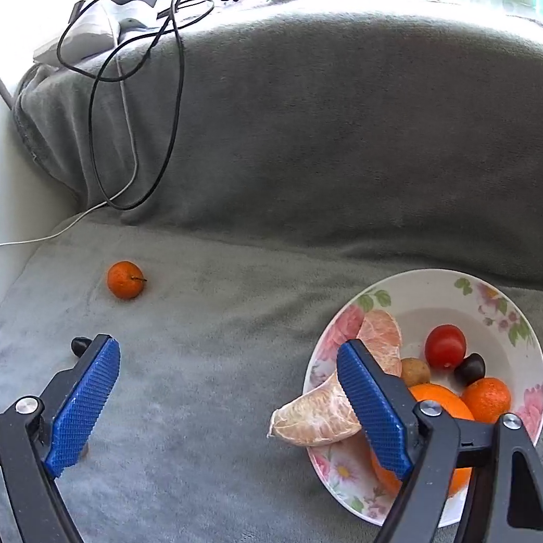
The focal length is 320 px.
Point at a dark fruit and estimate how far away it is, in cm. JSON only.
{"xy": [471, 369], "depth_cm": 15.8}
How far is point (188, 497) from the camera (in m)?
0.181
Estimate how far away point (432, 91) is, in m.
0.145
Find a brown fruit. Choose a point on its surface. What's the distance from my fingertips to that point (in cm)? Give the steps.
Where the fingertips would meet: at (228, 343), depth ≈ 12.9 cm
Brown fruit: at (124, 277), depth ≈ 29.5 cm
Forward = object depth - fingertip depth = 29.5 - 12.9 = 16.6 cm
Right of the fingertips ≈ -9.8 cm
Down from the fingertips ≈ -1.5 cm
Distance = √(forward² + right² + down²) = √(16.6² + (-9.8)² + (-1.5)²) = 19.3 cm
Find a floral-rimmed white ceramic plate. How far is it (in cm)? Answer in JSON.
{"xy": [425, 299], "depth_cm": 19.8}
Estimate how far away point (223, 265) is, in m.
0.297
